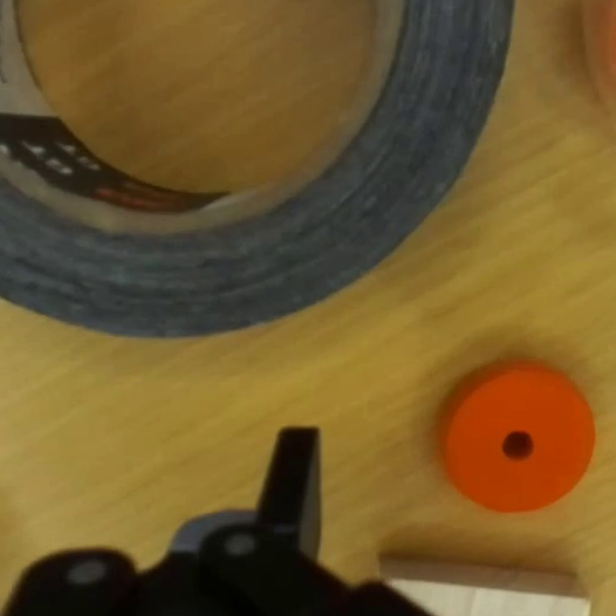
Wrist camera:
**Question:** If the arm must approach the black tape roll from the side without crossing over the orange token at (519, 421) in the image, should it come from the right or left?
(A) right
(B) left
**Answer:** (B) left

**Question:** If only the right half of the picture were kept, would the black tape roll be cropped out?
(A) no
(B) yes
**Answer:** (B) yes

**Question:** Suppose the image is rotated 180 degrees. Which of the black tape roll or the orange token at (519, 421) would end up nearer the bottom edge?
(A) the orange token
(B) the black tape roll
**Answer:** (B) the black tape roll

